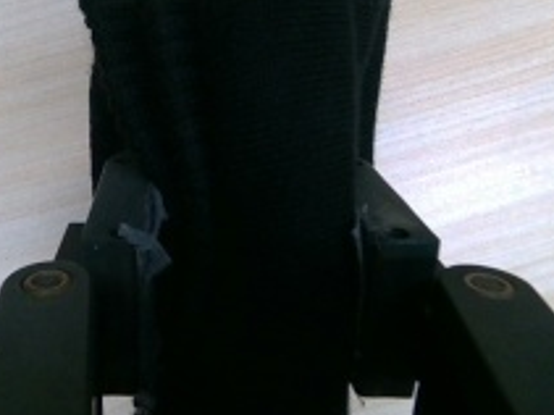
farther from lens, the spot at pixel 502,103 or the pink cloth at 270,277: No pink cloth visible.
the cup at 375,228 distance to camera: Not in frame.
